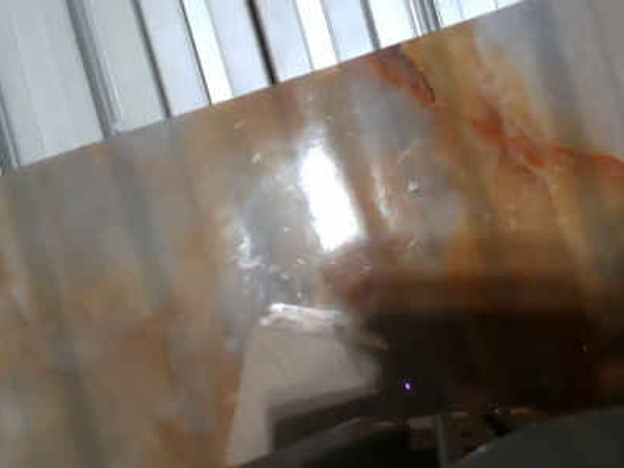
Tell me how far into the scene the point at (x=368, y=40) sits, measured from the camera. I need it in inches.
The z-distance from the camera to the point at (x=368, y=40) is 11.7 inches.

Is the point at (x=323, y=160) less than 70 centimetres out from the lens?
Yes

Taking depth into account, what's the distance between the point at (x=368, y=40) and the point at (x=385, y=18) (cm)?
Measured point to point, the point at (x=368, y=40) and the point at (x=385, y=18) are 1.2 centimetres apart.

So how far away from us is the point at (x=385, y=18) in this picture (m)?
In this image, the depth of the point at (x=385, y=18) is roughly 0.297 metres.

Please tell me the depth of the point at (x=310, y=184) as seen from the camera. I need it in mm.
In camera coordinates, the point at (x=310, y=184) has a depth of 297 millimetres.

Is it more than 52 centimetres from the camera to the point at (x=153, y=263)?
No

